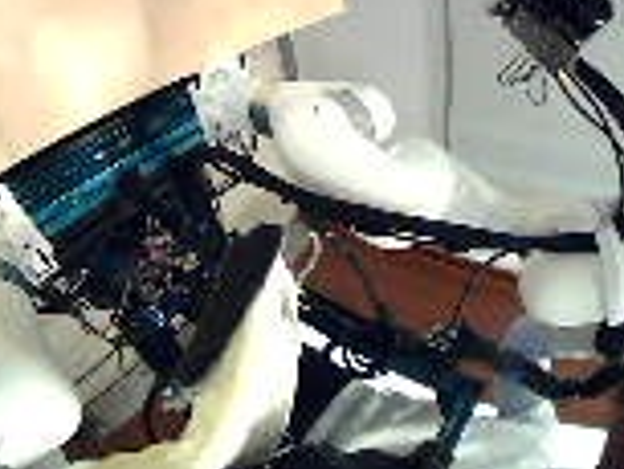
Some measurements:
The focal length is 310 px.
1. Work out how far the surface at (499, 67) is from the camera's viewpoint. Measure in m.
It's 0.86m away.
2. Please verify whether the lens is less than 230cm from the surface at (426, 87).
Yes.
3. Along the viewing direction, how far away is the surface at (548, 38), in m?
Maybe 0.16m.
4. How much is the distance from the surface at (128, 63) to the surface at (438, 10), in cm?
It's about 102cm.
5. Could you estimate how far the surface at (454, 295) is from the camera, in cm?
Its depth is about 145cm.
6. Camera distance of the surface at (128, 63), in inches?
It's about 13in away.
